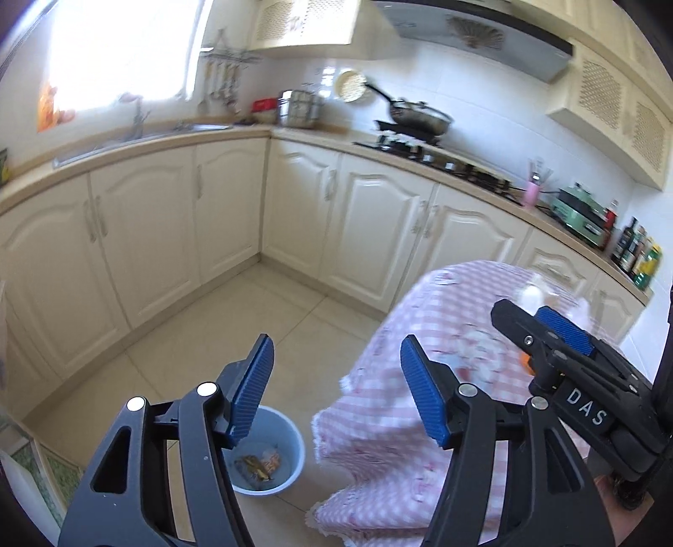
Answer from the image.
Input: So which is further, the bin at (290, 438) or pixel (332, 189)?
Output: pixel (332, 189)
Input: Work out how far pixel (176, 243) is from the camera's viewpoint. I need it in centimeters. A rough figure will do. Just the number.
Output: 91
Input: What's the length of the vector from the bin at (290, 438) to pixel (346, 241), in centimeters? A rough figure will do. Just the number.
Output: 85
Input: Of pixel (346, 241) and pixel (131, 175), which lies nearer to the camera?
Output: pixel (131, 175)
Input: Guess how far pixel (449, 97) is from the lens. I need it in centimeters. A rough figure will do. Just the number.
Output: 110
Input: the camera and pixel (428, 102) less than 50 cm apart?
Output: No
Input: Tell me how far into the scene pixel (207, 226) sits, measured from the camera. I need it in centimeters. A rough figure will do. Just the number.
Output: 103
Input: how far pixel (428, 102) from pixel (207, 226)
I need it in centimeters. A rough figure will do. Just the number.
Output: 134
